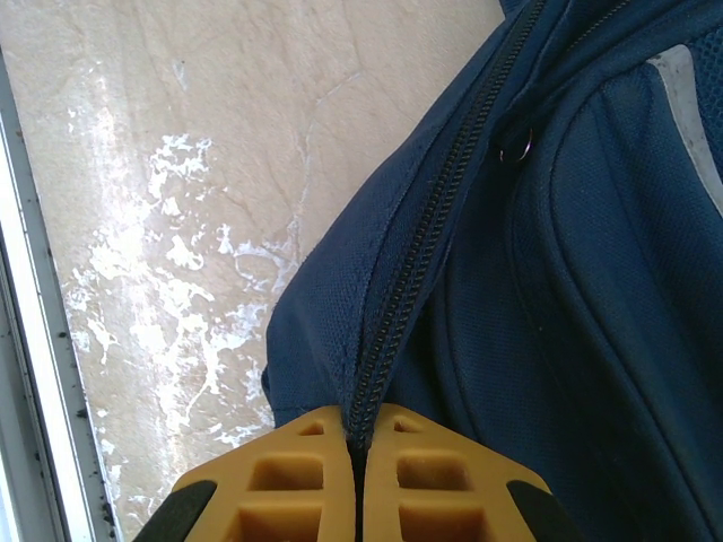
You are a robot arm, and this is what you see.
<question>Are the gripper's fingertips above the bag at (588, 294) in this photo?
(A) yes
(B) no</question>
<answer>B</answer>
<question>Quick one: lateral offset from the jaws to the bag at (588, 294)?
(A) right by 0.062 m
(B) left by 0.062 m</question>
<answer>A</answer>
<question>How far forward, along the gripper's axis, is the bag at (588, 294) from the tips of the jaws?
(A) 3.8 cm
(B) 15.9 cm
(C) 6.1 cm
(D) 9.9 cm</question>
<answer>A</answer>
